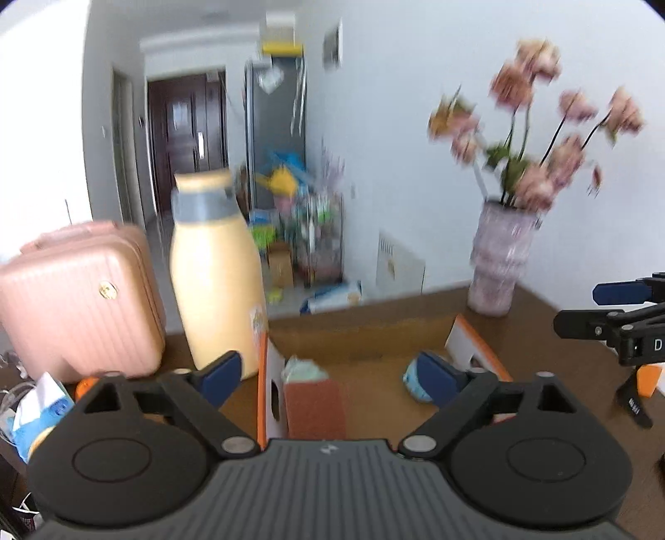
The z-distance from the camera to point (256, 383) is 46.1 cm.
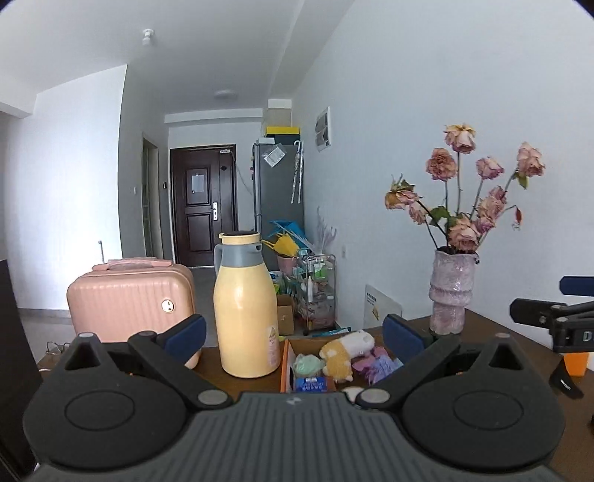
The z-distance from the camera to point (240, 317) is 54.3 cm.
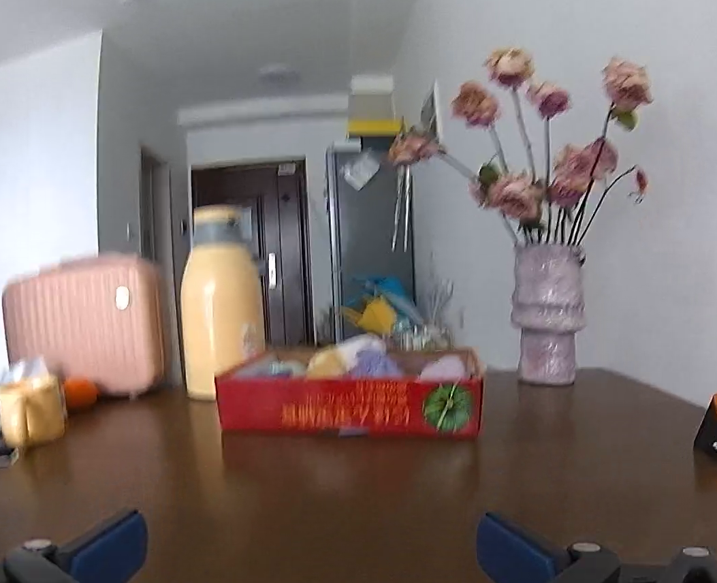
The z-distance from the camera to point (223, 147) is 500.0 cm.
